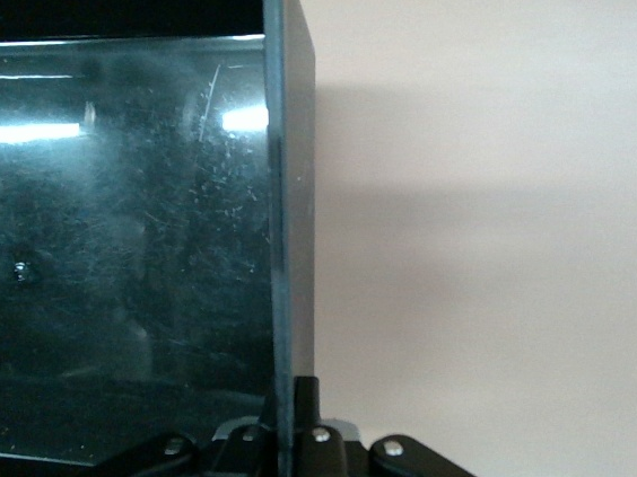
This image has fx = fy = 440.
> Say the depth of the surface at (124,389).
0.254 m
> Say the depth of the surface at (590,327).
0.349 m
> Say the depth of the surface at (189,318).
0.244 m
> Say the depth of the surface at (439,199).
0.312 m
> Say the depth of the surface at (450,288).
0.328 m
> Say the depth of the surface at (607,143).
0.316 m
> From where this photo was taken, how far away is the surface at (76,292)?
0.248 m
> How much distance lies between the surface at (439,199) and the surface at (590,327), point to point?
0.173 m
